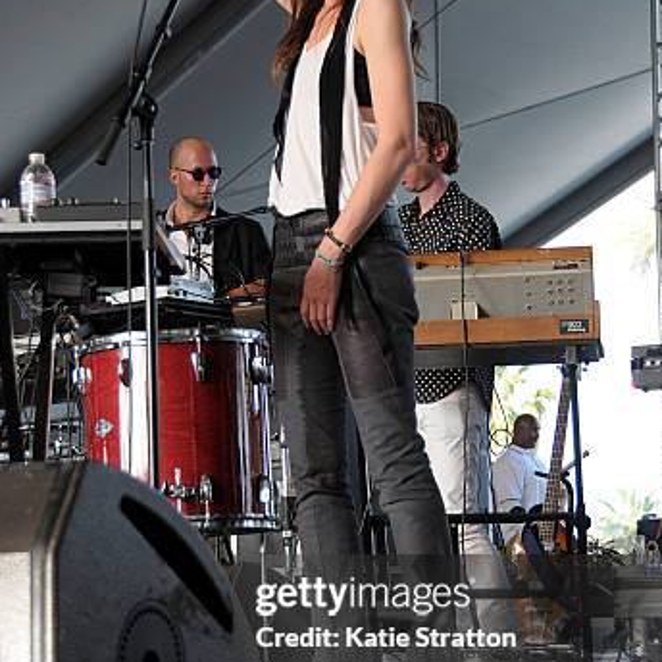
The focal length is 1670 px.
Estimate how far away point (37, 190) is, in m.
4.168
